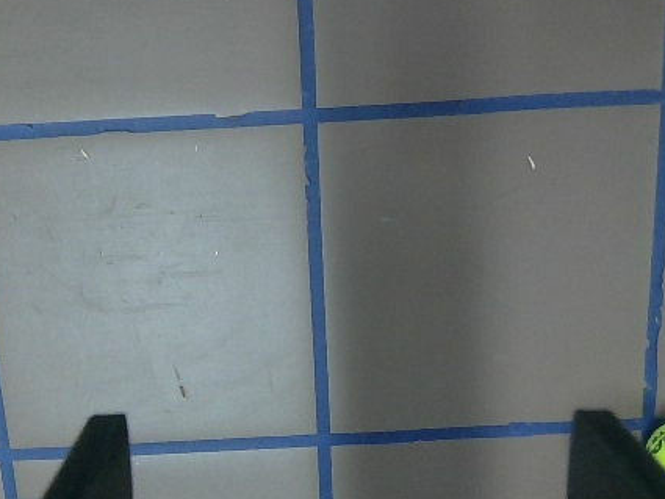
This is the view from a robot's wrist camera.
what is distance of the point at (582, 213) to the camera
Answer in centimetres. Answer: 51.4
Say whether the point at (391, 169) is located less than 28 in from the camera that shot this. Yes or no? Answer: Yes
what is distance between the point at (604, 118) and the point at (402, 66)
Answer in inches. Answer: 5.5
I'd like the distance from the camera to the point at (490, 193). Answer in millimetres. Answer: 508
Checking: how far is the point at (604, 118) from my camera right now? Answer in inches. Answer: 19.7
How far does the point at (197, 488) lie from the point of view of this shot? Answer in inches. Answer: 21.6
